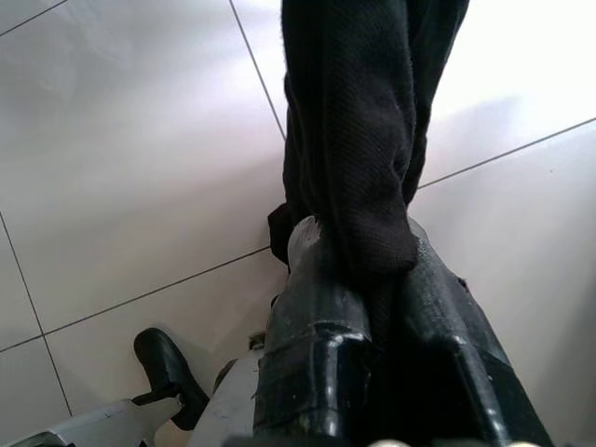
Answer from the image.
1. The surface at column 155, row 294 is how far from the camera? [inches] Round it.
Around 25 in.
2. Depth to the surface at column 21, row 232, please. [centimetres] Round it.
Around 64 cm.
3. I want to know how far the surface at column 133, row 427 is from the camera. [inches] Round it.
Around 18 in.
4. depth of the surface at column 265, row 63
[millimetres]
Around 610 mm.
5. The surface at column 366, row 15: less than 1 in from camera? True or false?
False.
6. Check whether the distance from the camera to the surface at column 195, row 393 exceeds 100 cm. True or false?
False.
